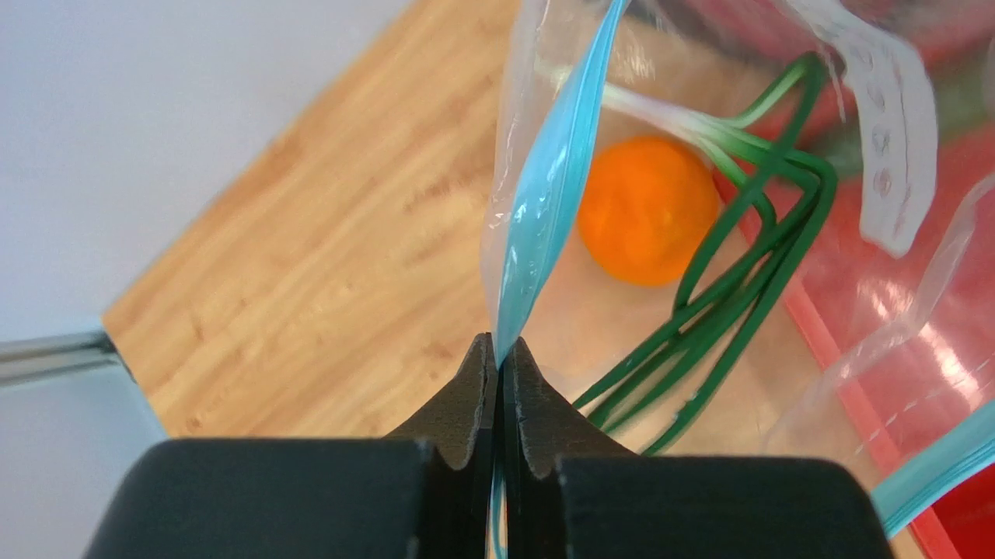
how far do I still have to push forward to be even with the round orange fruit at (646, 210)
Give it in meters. That'd be 0.126 m.
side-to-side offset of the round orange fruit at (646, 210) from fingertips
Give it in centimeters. About 7.6 cm to the right, I think.
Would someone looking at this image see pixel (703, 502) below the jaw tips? Yes.
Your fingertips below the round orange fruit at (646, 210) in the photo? Yes.
